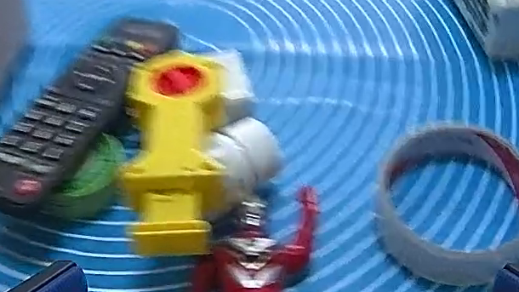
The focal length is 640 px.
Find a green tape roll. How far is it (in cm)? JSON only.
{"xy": [87, 193], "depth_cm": 29.3}
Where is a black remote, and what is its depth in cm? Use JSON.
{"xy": [78, 117], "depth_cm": 31.5}
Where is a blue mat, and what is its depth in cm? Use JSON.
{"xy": [346, 36], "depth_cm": 41.1}
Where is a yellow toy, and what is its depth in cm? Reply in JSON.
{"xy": [176, 151], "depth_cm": 26.1}
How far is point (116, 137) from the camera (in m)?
0.328
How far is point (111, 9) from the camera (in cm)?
43.2
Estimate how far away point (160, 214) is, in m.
0.244
